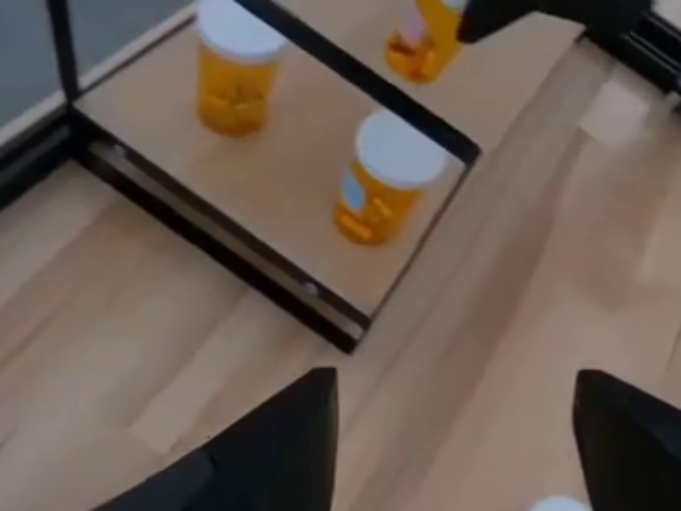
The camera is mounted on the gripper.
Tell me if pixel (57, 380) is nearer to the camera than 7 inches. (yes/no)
No
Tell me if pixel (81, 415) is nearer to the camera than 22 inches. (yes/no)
Yes
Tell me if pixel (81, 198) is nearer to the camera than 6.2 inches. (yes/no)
No
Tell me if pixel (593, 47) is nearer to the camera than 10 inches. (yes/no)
No
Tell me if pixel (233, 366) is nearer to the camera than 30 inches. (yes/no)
Yes
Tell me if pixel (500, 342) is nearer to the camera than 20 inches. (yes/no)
Yes
